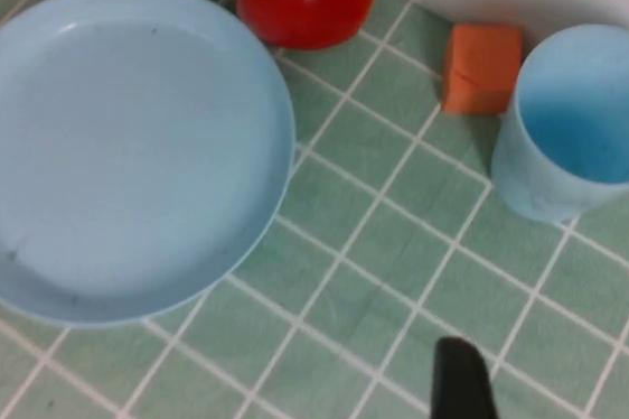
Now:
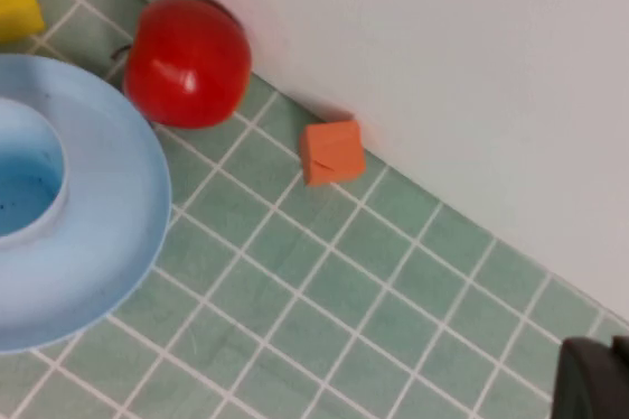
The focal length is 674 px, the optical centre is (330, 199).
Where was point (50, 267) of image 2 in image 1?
[161, 223]
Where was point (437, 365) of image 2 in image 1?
out of view
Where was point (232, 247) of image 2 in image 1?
[369, 189]
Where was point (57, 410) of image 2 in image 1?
[177, 391]
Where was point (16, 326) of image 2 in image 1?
[125, 293]
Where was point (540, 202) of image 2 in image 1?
out of view
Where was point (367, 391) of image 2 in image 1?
[557, 367]
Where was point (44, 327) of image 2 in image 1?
[157, 293]
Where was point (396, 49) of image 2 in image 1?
out of view
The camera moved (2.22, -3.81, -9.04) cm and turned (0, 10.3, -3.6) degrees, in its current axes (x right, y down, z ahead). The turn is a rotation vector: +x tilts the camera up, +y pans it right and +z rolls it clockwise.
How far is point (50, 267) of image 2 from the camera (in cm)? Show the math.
Same point in image 1: (161, 223)
Lens distortion: small
Corrected for the turn = (161, 223) rotated by (0, -10.3, 3.6) degrees = (23, 209)
Shift in y = 209 - 267 = -58 px
Pixels from centre = 209 - 199 = 10 px
Depth = (focal length · move down - pixels from centre · move ahead) / shift = (674 · (-3.81) - 10 · (-9.04)) / (-58) = (-2567.94 - (-90.4)) / (-58) = -2477.54 / (-58) = 42.7 cm
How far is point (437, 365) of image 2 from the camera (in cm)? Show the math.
Same point in image 1: out of view, so can't triangulate
Depth ≈ 48.0 cm
